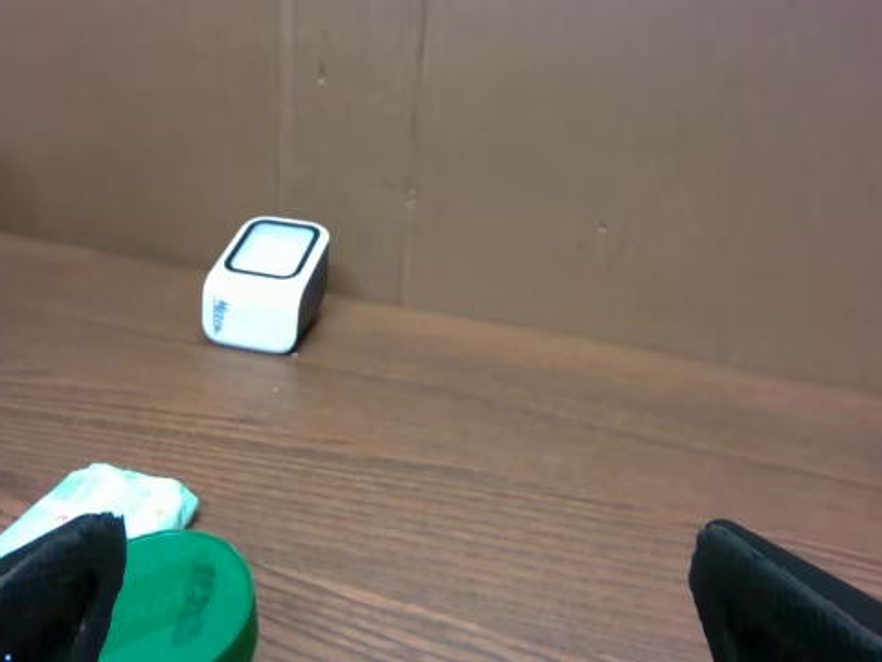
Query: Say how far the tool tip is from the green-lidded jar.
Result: ~14.0 cm
